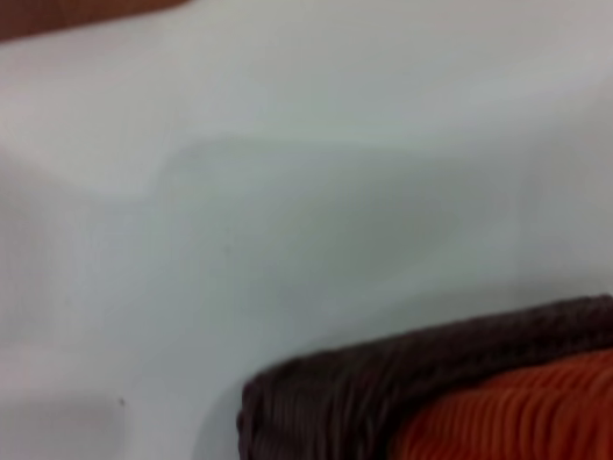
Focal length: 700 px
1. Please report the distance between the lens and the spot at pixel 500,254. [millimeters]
366 mm.
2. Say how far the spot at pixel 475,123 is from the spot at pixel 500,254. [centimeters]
7.0 cm.
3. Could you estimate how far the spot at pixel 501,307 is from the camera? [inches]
14.5 in.
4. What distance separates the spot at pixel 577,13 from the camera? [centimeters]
38.3 cm.
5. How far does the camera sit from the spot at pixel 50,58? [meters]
0.246 m.
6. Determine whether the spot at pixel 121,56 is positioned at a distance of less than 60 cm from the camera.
Yes.
